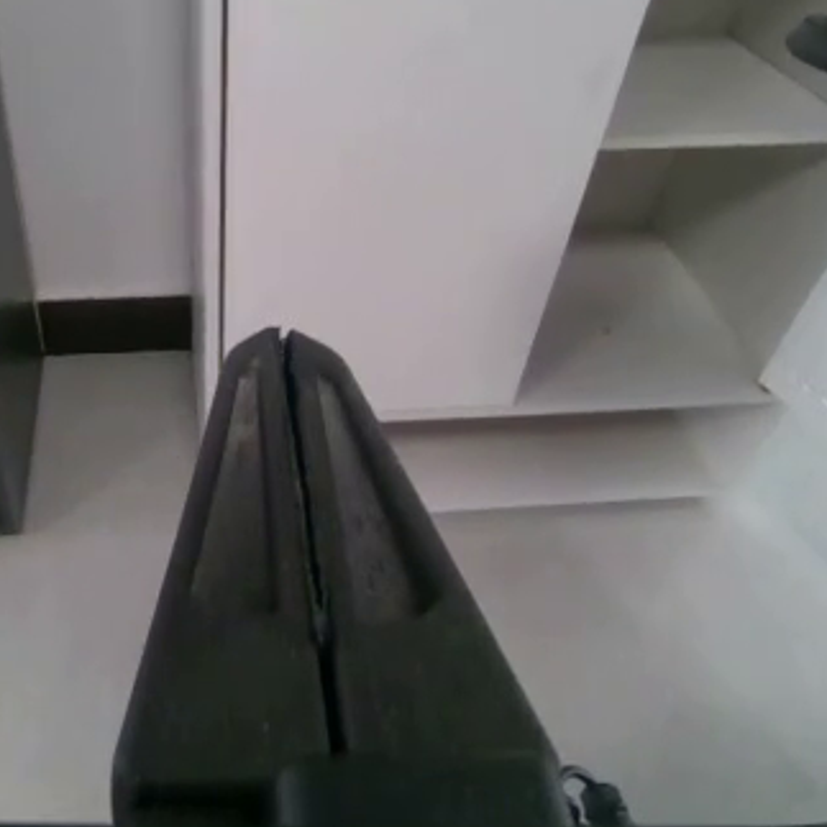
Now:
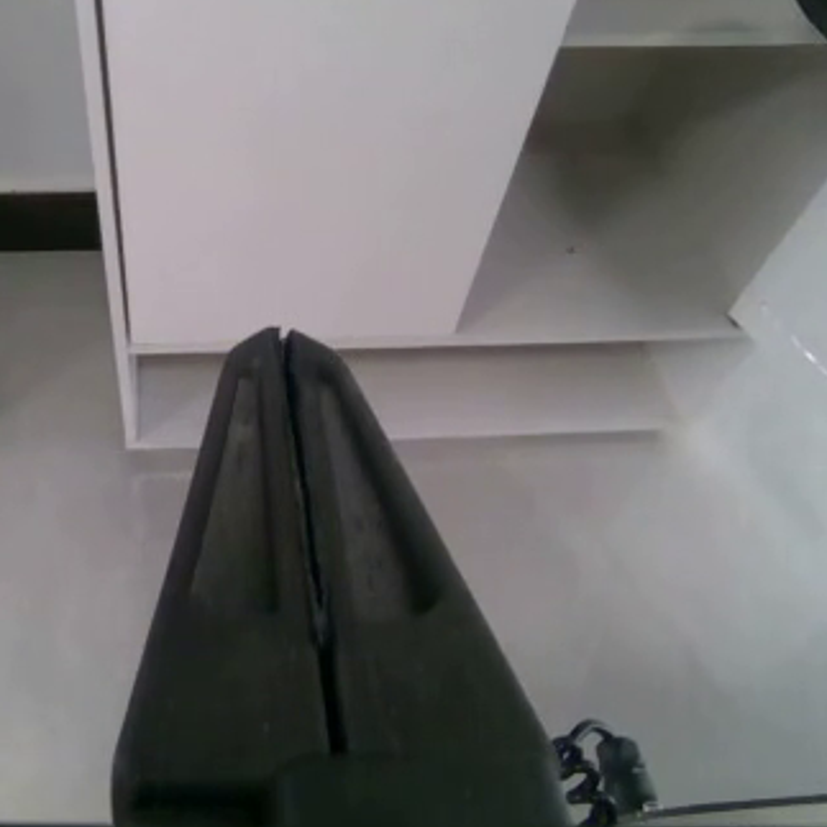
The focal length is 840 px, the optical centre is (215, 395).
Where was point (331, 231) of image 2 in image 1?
[404, 309]
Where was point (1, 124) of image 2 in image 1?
[84, 237]
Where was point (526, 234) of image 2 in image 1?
[566, 318]
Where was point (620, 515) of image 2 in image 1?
[679, 577]
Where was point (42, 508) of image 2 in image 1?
[130, 581]
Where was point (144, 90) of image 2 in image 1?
[250, 187]
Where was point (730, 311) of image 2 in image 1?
[760, 378]
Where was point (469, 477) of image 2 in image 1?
[531, 545]
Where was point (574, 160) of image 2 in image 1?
[601, 254]
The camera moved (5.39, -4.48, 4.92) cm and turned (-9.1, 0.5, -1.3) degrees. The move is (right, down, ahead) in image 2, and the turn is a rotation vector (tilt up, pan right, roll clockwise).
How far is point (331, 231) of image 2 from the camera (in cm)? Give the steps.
Same point in image 1: (404, 309)
Lens distortion: small
Without the rotation = (404, 309) rotated by (9.1, -0.5, 1.3) degrees = (405, 176)
Disparity in x = 405 − 331 = 74 px
Pixels from centre = 405 − 215 = 190 px
Depth = (focal length × move right − pixels from centre × move ahead) ÷ disparity = (840 × 5.39 − 190 × 4.92) ÷ 74 = (4527.6 − 934.8) ÷ 74 = 3592.8 ÷ 74 = 48.6 cm
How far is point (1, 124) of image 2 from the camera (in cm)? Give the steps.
Same point in image 1: (84, 237)
Lens distortion: small
Without the rotation = (84, 237) rotated by (9.1, -0.5, 1.3) degrees = (76, 90)
Disparity in x = 76 − 1 = 75 px
Pixels from centre = 76 − 215 = -139 px
Depth = (focal length × move right − pixels from centre × move ahead) ÷ disparity = (840 × 5.39 − (-139) × 4.92) ÷ 75 = (4527.6 − (-683.88)) ÷ 75 = 5211.48 ÷ 75 = 69.5 cm
